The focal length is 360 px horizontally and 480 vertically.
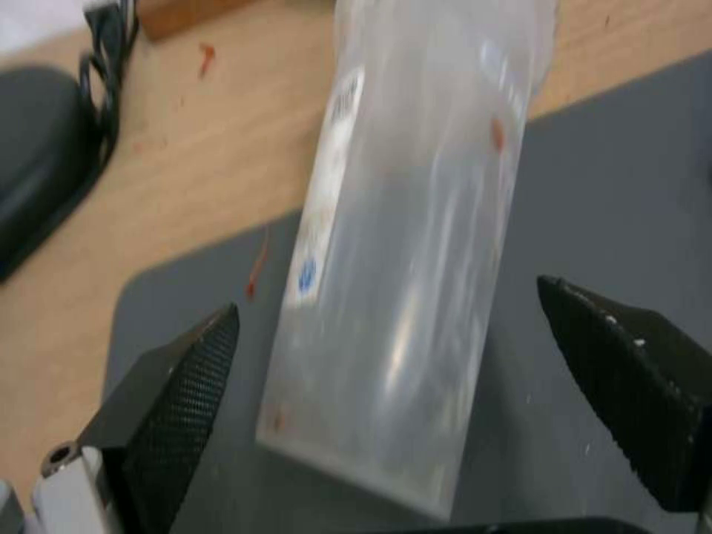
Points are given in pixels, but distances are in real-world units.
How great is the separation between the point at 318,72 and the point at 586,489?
243 millimetres

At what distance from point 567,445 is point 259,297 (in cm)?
14.5

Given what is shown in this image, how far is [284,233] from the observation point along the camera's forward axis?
0.668 ft

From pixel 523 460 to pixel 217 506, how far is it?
12.2cm

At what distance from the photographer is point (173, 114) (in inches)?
10.93

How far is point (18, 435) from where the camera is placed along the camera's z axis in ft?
0.601

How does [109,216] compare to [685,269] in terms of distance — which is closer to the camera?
[685,269]

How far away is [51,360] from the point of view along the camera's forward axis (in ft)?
0.656

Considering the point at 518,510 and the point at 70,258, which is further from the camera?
the point at 70,258

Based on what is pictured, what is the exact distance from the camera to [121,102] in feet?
0.954

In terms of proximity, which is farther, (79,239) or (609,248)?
(79,239)

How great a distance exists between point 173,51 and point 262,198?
0.177 m

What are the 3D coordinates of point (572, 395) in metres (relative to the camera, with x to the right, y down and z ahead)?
(0.085, 0.036, 0.139)

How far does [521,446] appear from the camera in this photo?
13.5cm

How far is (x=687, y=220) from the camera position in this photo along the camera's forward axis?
0.159 m

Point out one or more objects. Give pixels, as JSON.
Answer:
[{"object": "clear plastic cup", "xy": [415, 245]}]

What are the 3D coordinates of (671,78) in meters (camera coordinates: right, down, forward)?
(0.174, -0.079, 0.196)

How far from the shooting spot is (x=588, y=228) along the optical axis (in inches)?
6.62
